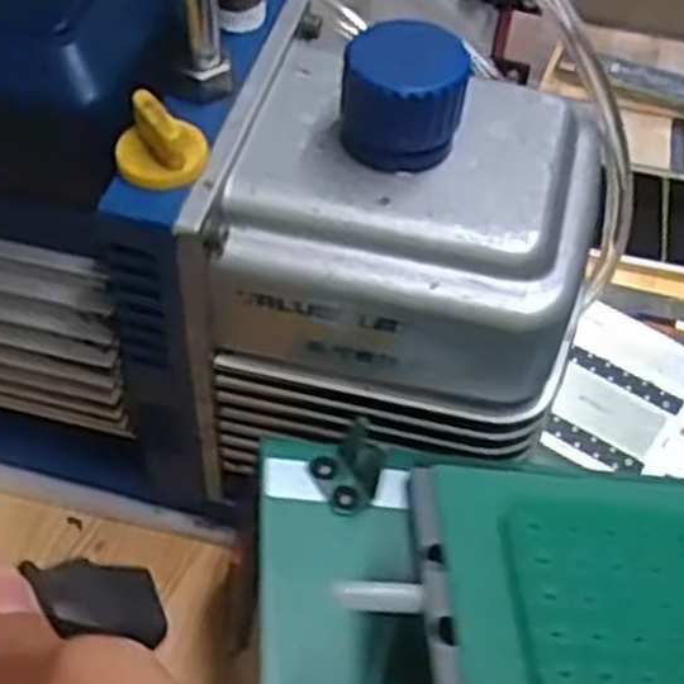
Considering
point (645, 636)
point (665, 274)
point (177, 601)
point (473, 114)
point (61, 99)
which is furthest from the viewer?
point (665, 274)

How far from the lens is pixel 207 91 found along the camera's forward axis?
0.309 m

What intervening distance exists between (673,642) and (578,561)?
0.096 ft

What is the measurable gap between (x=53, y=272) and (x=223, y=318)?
6.2 centimetres

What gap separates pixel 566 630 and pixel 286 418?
0.128 meters

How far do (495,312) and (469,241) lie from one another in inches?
0.85

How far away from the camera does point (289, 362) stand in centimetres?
32.3

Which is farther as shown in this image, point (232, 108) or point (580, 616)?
point (232, 108)

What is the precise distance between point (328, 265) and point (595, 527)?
104 mm

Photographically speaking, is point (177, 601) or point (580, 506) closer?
point (580, 506)

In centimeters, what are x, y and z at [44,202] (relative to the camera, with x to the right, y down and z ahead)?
(-9.5, -4.4, 31.9)

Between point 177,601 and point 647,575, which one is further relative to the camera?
point 177,601

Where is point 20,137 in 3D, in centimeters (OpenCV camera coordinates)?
(-9.7, -6.1, 30.3)

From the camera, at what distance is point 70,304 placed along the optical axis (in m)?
0.330

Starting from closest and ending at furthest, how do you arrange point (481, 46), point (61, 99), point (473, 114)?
point (61, 99) < point (473, 114) < point (481, 46)

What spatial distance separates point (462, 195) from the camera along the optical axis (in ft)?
0.988

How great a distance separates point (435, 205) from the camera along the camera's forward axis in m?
0.296

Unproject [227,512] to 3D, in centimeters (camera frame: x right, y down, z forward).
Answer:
(-4.6, 6.8, 39.4)

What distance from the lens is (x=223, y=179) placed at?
0.291 meters

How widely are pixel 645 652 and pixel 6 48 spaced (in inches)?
9.29

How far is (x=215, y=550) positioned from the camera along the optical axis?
392 millimetres

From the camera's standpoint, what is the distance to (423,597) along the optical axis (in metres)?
0.245

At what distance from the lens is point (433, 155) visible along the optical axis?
0.984 feet
